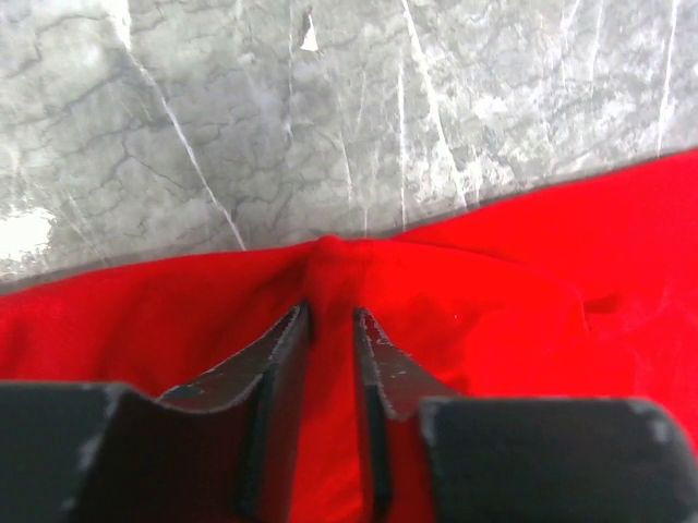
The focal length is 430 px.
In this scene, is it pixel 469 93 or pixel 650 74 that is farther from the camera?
pixel 650 74

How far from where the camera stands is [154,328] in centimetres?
12.6

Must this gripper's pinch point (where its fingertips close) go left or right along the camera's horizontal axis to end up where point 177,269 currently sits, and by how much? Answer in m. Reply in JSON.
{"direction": "left", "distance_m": 0.045}

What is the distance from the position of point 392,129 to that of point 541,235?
95 mm

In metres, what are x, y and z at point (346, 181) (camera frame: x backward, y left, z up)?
(-0.161, 0.000, 0.031)

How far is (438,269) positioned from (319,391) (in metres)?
0.067

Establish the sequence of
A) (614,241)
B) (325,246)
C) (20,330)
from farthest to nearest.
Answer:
1. (614,241)
2. (325,246)
3. (20,330)

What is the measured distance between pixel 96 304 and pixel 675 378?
36.7 centimetres

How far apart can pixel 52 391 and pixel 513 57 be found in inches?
8.51

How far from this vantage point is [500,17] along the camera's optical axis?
188 mm

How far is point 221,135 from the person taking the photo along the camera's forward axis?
5.40 inches

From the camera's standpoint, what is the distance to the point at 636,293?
250 millimetres

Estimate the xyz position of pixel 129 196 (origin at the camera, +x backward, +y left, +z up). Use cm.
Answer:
(-12.6, 6.5, 2.0)

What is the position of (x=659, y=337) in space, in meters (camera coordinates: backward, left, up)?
(-0.281, -0.208, -0.049)

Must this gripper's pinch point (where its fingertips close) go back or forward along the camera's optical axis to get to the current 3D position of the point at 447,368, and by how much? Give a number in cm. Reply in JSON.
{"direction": "forward", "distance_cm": 3.5}

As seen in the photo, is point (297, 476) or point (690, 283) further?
point (690, 283)

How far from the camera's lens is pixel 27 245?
0.116 m

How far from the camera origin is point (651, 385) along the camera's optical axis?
0.285 m

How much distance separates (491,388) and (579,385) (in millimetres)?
73

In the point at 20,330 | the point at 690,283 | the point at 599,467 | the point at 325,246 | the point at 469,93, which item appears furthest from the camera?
the point at 690,283

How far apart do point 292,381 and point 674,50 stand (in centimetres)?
30.5

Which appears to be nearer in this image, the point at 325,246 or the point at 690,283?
the point at 325,246

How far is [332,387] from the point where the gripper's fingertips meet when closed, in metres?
0.028

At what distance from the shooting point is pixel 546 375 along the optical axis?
8.55 inches

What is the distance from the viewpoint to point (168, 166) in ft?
0.428

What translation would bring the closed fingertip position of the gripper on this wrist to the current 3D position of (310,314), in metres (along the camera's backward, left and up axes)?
(-0.001, 0.007, 0.000)

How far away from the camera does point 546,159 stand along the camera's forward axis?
215mm
